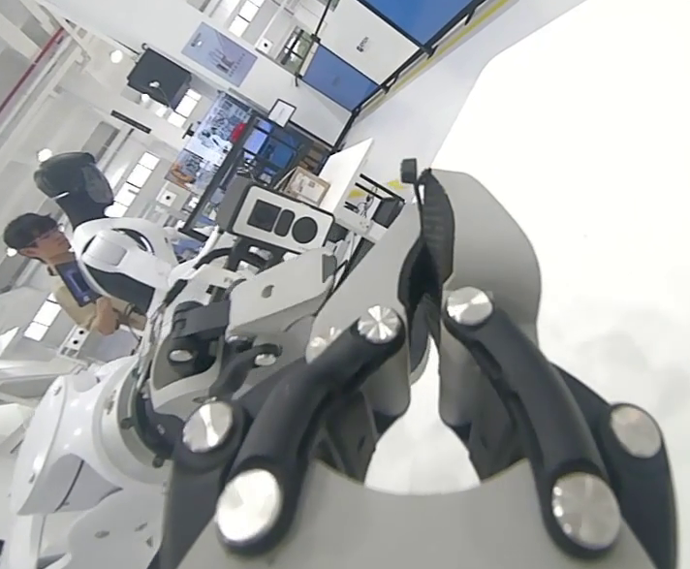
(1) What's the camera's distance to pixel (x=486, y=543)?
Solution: 0.2 ft
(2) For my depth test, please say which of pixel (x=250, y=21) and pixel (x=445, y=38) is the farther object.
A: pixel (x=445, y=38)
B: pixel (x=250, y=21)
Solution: B
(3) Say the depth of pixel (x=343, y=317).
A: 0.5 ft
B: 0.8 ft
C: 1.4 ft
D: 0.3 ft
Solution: D
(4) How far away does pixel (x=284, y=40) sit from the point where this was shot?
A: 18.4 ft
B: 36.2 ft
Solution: A
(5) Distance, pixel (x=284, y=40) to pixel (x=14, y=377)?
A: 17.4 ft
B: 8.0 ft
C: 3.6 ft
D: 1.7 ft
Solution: A
